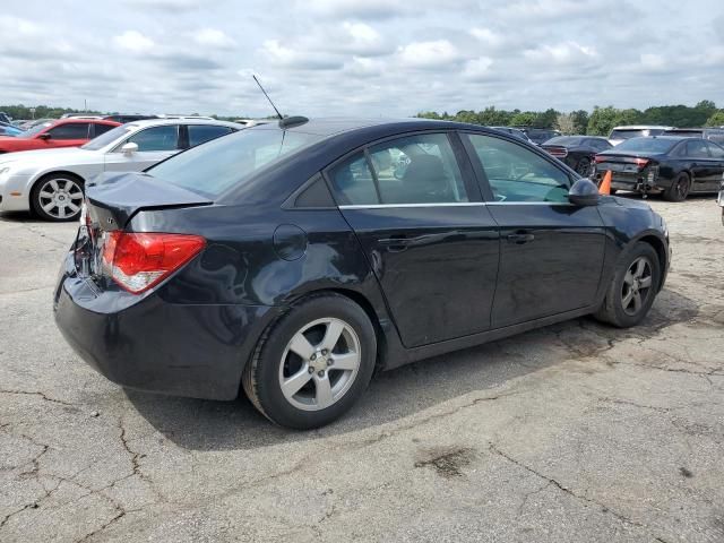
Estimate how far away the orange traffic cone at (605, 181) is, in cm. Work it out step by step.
Opposite edges: (607, 170), (605, 195)
True size ≈ 39.2 cm
Size in the image = √((607 - 605)² + (195 - 170)²) = 25 px
Focal length ≈ 650 px
Distance = focal length × true size / size in the image = 650 × 39.2 / 25 = 1019.2 cm
